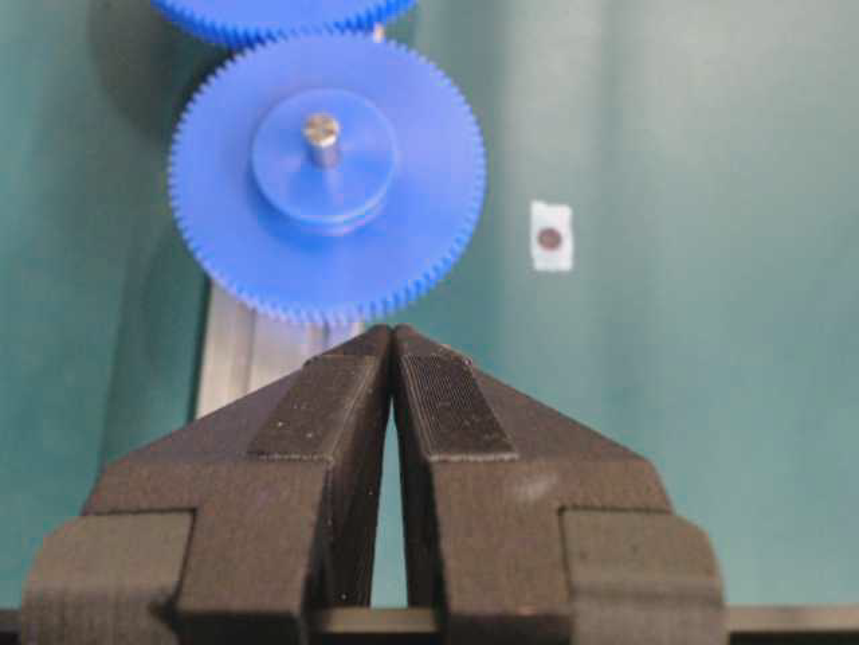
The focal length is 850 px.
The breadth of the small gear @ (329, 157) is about 5 inches.
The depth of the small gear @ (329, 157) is 12 inches.
